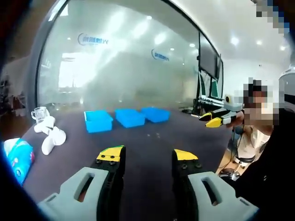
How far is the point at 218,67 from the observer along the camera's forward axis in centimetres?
100.4

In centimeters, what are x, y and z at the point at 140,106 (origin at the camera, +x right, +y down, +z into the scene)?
(-8.9, -0.8, 85.4)

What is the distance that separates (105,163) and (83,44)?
73.7cm

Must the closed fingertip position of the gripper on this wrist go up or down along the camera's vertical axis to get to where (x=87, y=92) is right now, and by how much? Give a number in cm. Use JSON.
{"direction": "up", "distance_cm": 15.0}

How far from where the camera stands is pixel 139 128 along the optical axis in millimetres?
454

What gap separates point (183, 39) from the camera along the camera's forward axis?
104.4 cm

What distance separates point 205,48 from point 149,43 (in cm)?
57.6

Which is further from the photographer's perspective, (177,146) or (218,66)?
(218,66)

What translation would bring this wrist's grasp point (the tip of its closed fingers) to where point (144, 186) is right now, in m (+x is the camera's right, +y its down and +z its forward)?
(-0.008, 0.110, 0.024)

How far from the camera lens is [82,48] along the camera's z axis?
0.449 meters

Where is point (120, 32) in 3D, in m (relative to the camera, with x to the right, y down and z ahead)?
(-0.237, -0.595, 0.574)

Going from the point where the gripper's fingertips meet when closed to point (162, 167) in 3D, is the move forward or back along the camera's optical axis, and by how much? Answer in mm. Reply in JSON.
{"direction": "forward", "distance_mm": 89}

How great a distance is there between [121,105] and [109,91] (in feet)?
0.484

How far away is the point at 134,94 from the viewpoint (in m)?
0.796

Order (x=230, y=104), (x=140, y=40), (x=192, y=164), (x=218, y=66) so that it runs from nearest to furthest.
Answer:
1. (x=192, y=164)
2. (x=230, y=104)
3. (x=140, y=40)
4. (x=218, y=66)

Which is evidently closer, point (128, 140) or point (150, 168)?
point (150, 168)

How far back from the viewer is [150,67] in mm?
838

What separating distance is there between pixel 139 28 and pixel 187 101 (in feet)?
3.702

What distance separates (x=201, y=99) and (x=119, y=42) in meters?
0.855

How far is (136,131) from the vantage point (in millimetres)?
417

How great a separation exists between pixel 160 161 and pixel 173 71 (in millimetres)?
996

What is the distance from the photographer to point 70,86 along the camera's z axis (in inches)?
18.54

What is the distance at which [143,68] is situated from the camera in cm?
79.8

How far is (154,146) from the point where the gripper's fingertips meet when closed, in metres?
0.209

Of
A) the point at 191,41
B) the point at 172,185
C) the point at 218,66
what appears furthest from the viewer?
the point at 191,41

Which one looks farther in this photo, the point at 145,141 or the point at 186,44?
the point at 186,44

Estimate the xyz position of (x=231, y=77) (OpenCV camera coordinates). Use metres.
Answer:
(2.880, -1.061, 2.427)
